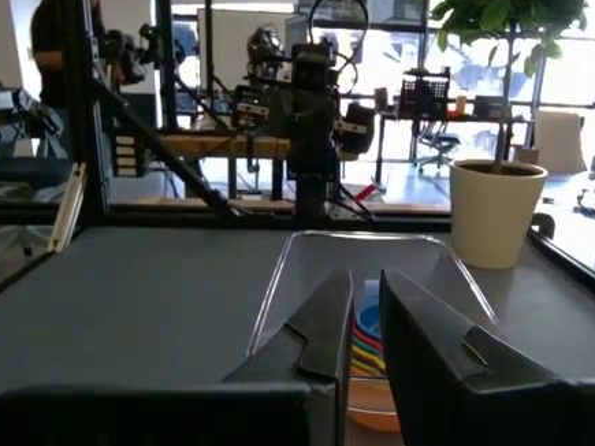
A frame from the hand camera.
Q1. Tell me whether the spot at (441,233) is closer to the camera than the spot at (193,368).
A1. no

Q2. Which sits in front relative to the camera, the spot at (551,337) or the spot at (97,251)?
A2. spot at (551,337)

Q3. Which is nearer to us in this shot, the spot at (346,253) or the spot at (99,152)?
A3. spot at (346,253)

